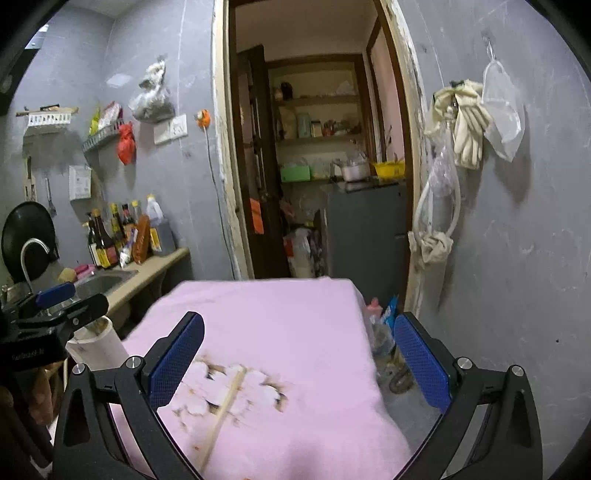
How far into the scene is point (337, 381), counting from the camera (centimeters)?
27.2 cm

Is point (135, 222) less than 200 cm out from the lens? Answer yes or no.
yes

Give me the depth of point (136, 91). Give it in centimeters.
64.4 cm

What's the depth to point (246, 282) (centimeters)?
54.4 cm

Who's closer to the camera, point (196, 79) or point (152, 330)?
point (152, 330)

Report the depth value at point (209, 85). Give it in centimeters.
64.3 cm

